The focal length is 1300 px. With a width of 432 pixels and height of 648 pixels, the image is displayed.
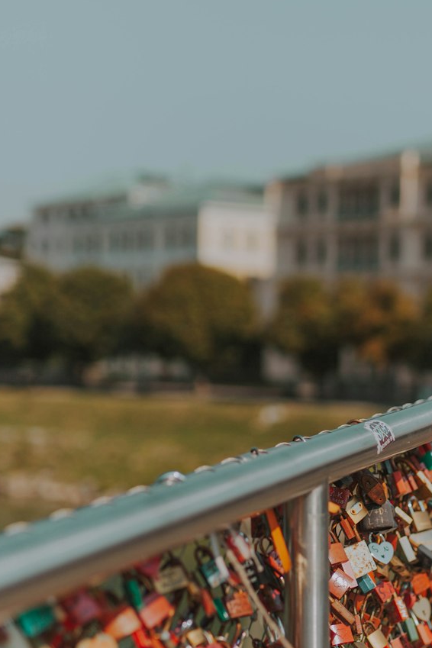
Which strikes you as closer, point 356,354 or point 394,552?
point 394,552

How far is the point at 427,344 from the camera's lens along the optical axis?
222ft

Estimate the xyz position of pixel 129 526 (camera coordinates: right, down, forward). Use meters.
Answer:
(-0.09, 0.20, 1.31)

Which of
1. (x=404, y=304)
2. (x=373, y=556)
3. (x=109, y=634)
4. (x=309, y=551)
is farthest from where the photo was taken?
(x=404, y=304)

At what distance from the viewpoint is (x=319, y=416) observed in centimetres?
6290

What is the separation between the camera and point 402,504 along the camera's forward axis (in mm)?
2199

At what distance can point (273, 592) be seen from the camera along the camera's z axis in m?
1.77

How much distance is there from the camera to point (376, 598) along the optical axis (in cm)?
208

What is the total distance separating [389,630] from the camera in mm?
2131

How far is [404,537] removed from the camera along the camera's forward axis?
2.19 m

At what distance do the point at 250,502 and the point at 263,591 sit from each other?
255 millimetres

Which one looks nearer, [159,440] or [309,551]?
[309,551]

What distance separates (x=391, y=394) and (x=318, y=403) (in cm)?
469

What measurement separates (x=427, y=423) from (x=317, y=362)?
76523 millimetres

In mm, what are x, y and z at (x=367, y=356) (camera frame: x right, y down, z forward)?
(8530, 1839, 72941)

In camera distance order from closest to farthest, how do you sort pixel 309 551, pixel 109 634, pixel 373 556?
pixel 109 634 < pixel 309 551 < pixel 373 556

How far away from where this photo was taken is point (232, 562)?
1.64 m

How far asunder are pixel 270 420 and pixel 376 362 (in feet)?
41.3

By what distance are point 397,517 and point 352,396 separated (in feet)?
245

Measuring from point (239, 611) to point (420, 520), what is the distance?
66 cm

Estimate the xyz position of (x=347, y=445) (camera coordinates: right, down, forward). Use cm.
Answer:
(18, 17, 177)

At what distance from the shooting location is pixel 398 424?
6.43ft

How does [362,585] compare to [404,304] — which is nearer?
[362,585]
